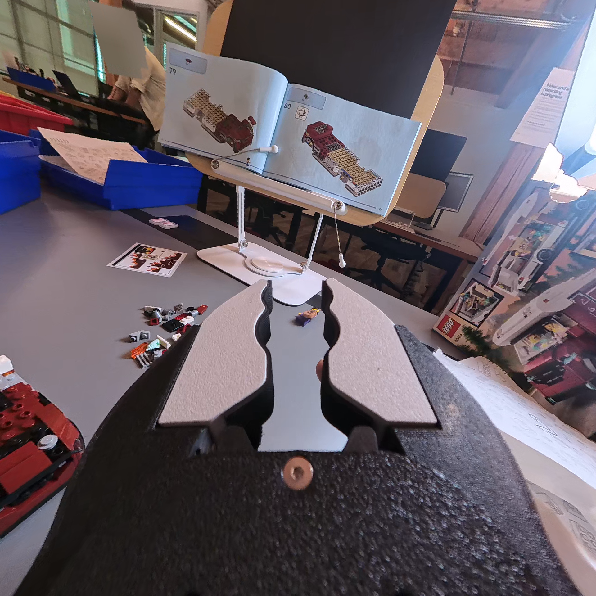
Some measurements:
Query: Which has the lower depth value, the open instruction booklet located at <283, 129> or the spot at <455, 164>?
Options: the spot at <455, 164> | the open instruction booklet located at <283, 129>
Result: the open instruction booklet located at <283, 129>
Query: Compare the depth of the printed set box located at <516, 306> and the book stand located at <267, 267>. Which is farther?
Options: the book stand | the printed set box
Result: the book stand
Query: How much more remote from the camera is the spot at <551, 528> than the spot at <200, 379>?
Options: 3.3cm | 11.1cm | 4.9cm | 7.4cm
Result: 11.1cm
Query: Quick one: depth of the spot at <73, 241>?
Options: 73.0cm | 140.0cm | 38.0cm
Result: 38.0cm
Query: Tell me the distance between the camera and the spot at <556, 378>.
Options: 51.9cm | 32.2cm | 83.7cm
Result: 32.2cm
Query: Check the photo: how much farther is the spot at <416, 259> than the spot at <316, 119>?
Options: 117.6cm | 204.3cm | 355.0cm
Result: 117.6cm
